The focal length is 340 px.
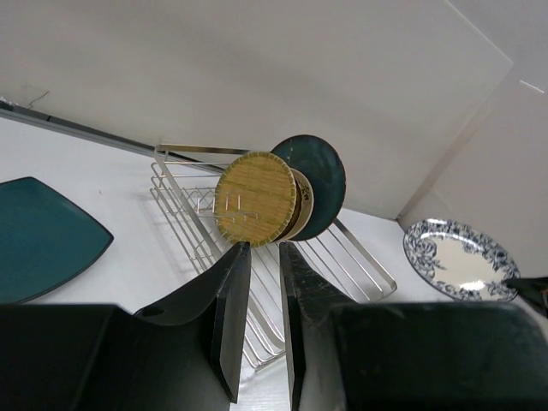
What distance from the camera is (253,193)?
615 mm

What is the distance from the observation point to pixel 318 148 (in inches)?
24.98

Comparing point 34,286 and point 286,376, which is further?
point 286,376

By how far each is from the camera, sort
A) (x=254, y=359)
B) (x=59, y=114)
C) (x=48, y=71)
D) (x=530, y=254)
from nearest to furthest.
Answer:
(x=254, y=359) < (x=48, y=71) < (x=59, y=114) < (x=530, y=254)

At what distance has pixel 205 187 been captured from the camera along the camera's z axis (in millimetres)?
732

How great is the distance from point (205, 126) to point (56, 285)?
465 mm

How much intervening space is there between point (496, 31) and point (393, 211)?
1.853ft

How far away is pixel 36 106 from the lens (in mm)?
641

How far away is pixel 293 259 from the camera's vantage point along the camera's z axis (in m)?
0.117

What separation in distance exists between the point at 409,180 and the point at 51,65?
95.6cm

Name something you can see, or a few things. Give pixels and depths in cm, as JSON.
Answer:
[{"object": "rack", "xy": [360, 266], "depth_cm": 79.2}, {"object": "teal square plate", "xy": [38, 235], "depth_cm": 43.9}]

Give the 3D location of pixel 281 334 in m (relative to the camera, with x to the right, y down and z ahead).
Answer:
(0.008, 0.196, 0.529)

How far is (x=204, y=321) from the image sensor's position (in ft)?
0.215

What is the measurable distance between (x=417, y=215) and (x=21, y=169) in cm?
104.5

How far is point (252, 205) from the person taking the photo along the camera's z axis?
0.614 meters

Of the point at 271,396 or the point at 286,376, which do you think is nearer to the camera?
the point at 271,396

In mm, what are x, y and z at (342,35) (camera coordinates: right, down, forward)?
(139, -369, 703)

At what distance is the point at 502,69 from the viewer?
868 millimetres
